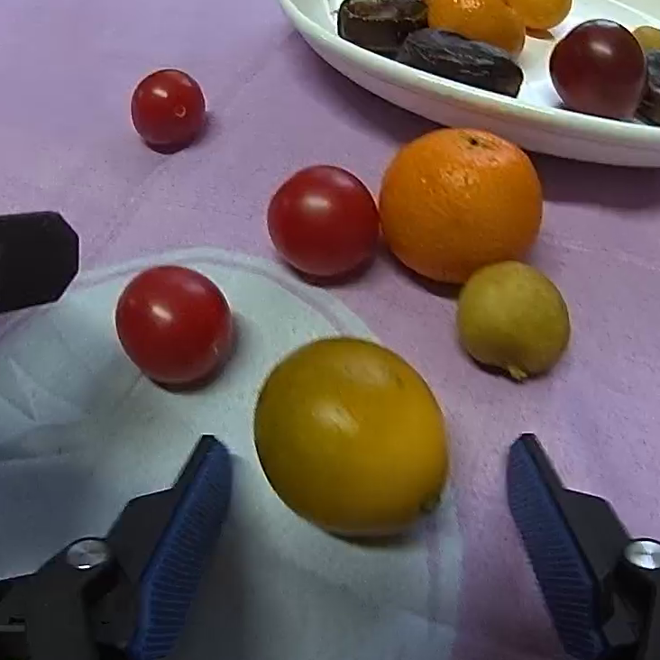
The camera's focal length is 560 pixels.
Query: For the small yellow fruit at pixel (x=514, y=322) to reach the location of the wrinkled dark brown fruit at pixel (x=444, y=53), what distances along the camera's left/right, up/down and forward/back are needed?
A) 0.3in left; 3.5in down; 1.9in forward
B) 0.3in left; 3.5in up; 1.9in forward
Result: B
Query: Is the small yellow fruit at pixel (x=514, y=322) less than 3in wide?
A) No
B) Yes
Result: B
